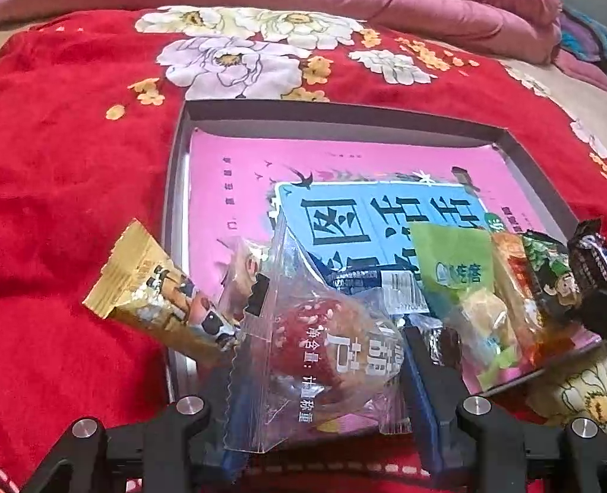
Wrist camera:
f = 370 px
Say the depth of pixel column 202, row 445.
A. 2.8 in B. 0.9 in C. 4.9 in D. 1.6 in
A
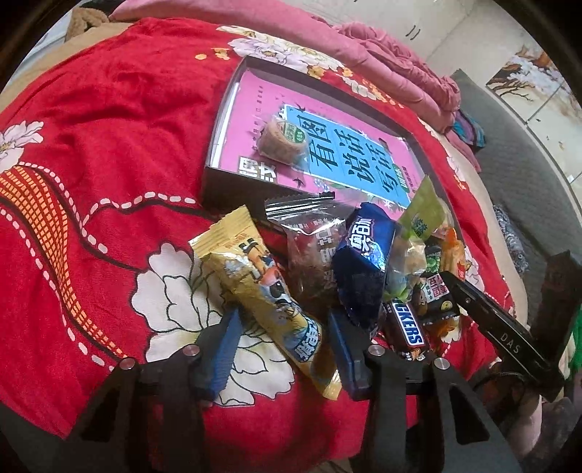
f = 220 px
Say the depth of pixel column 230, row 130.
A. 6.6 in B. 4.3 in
A
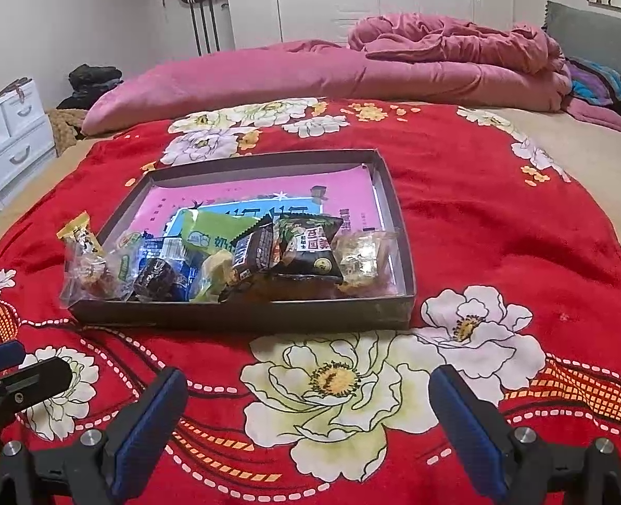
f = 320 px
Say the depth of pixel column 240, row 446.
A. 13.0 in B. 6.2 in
B
